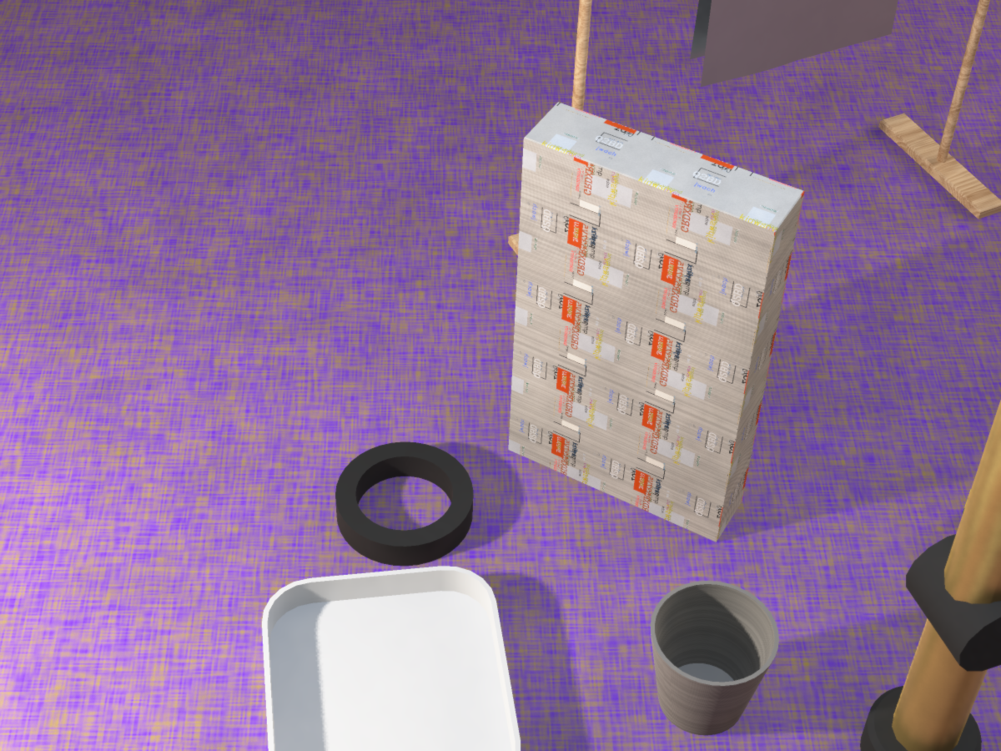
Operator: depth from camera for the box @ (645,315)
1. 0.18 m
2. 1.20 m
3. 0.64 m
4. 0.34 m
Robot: 2
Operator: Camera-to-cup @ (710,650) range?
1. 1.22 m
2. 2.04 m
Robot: 1
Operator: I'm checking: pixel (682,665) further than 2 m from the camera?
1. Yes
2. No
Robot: 2
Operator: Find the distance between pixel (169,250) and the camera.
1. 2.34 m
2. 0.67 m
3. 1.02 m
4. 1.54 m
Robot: 4
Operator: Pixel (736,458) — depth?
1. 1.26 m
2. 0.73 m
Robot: 1
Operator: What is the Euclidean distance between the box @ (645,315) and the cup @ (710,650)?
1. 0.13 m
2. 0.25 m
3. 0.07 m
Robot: 2
